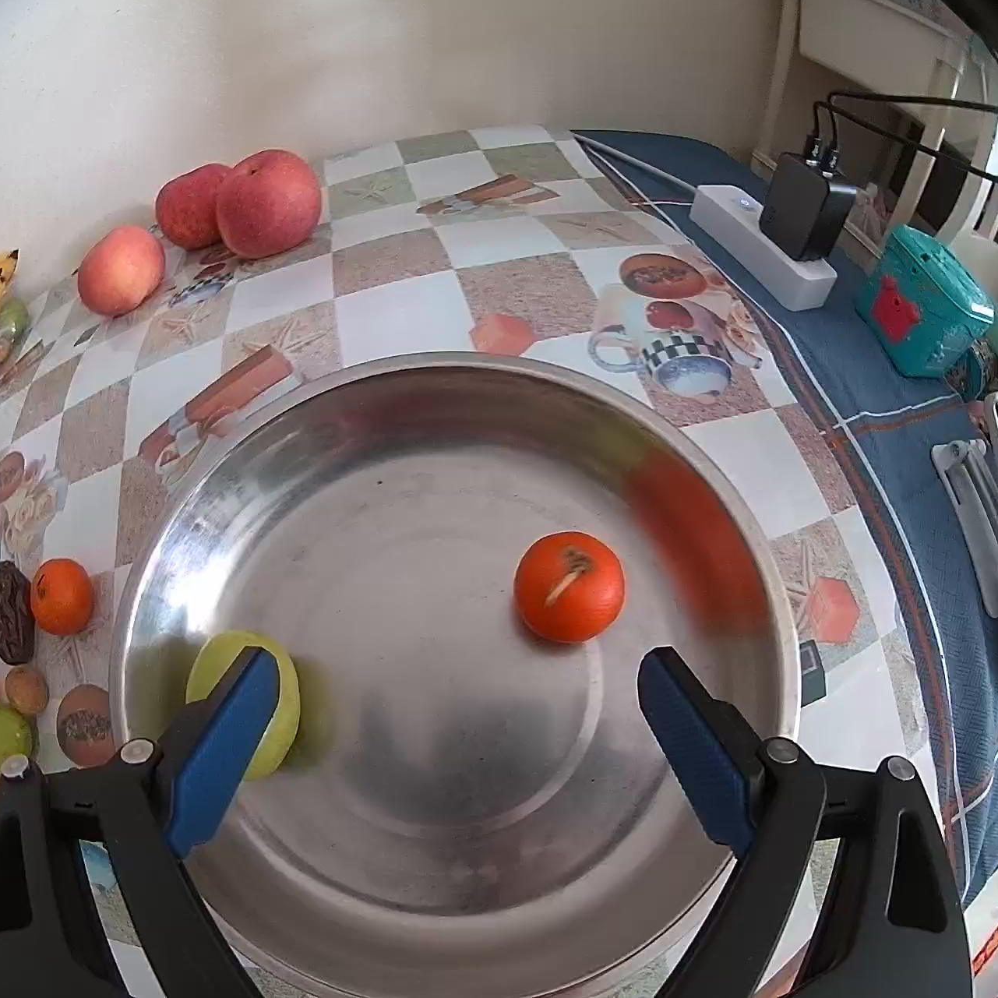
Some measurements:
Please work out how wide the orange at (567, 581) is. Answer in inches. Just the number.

1.4

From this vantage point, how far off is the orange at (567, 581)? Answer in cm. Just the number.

13.9

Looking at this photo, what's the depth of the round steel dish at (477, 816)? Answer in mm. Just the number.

138

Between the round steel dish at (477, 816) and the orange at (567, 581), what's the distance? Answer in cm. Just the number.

8.5

